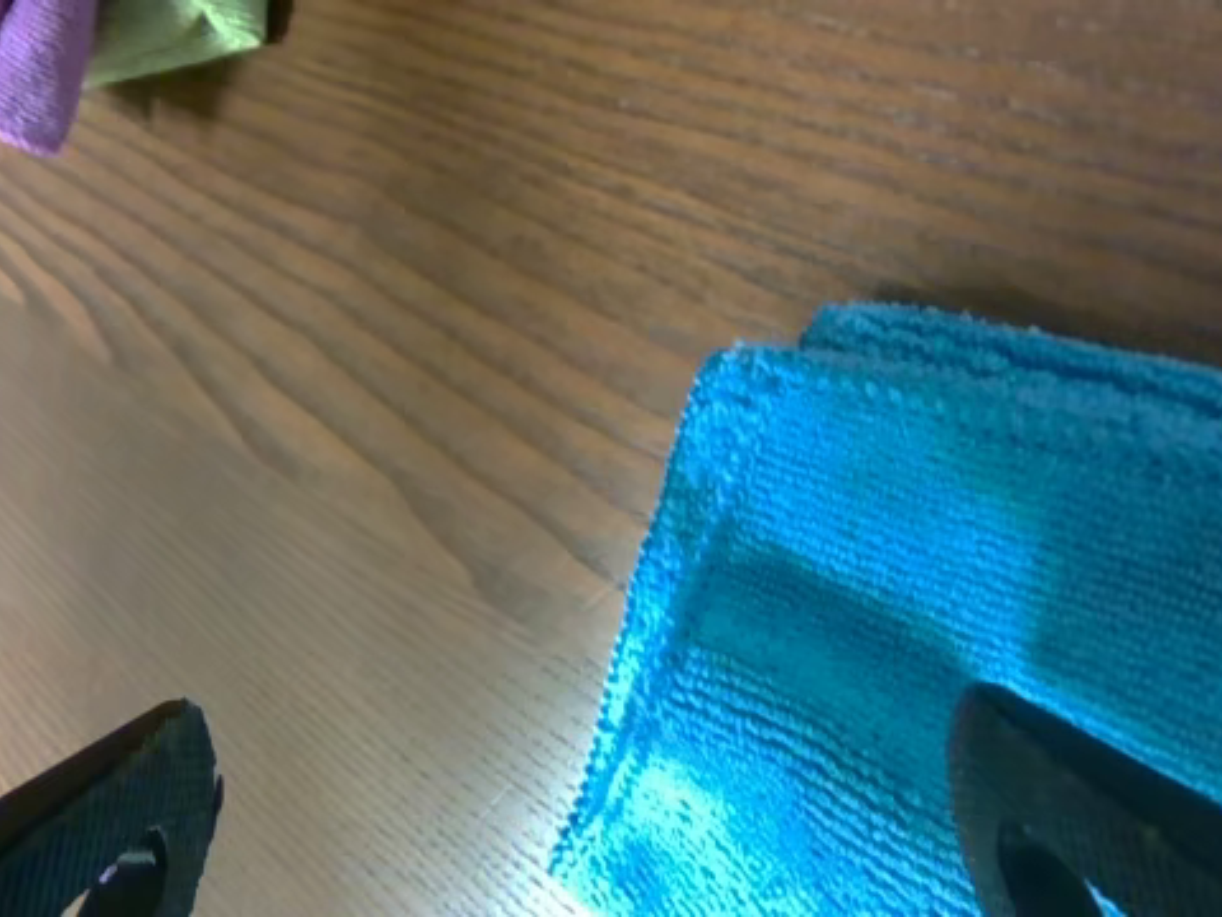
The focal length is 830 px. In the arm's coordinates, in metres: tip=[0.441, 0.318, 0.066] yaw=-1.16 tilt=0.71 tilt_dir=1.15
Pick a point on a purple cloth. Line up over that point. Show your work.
Purple cloth: pixel (11, 85)
Going straight down, the gripper lands at: (674, 700)
Offset right in the picture ≈ -0.172 m
Offset up in the picture ≈ 0.135 m
Picture right, in the arm's axes = (cos(yaw), sin(yaw)) = (cos(-1.16), sin(-1.16)) = (0.399, -0.917)
Picture up, in the arm's axes = (-sin(yaw), cos(yaw)) = (0.917, 0.399)
Move = offset right * picture right + offset up * picture up = -0.172 * (0.399, -0.917) + 0.135 * (0.917, 0.399) = (0.055, 0.212) m
New position = tip + move = (0.441, 0.318) + (0.055, 0.212) = (0.496, 0.530) m
Length of the move = sqrt(0.055^2 + 0.212^2) = 0.219 m
Lined up before moving (within 0.02 m)? 0.219 >= 0.02, so no
